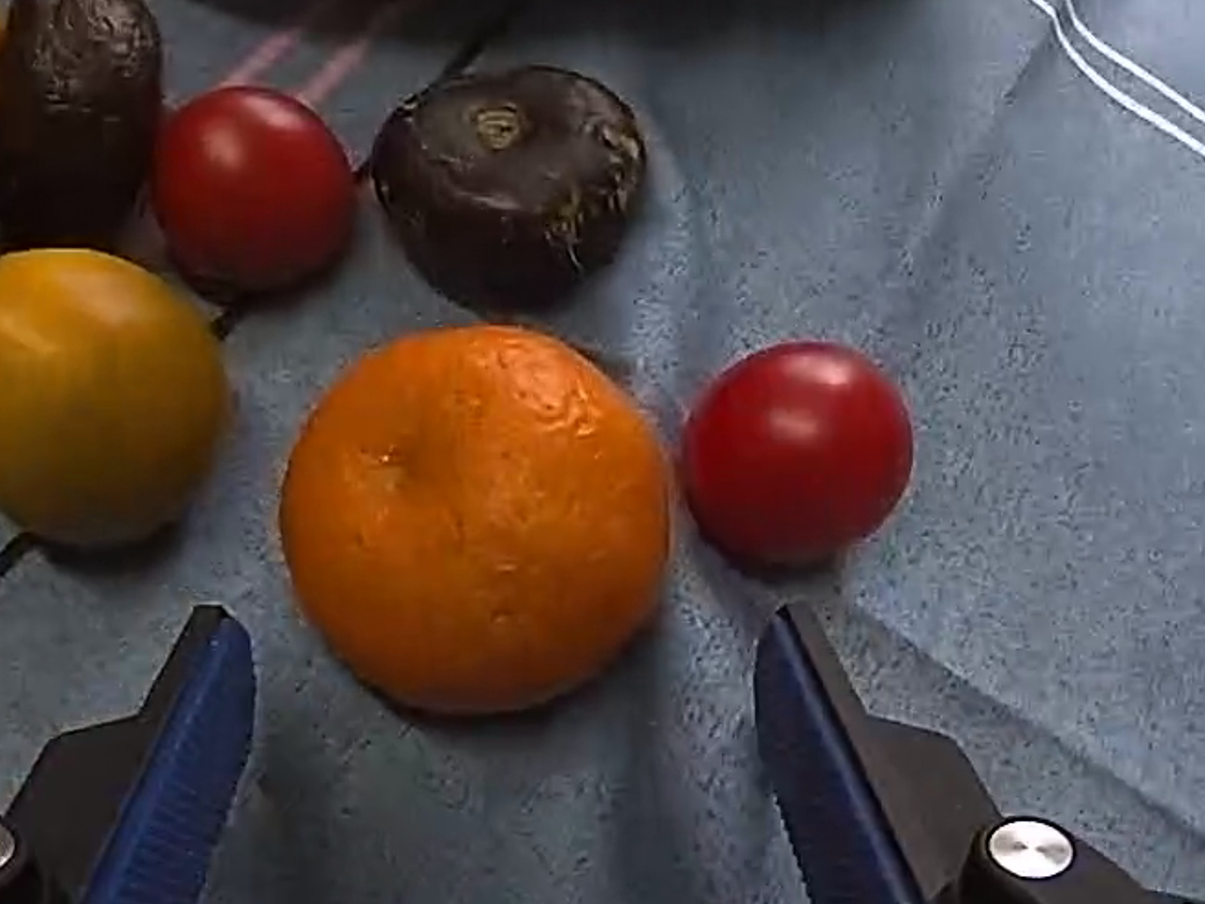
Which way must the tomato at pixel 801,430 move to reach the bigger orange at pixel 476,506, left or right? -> left
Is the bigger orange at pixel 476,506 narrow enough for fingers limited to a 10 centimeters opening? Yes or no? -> yes
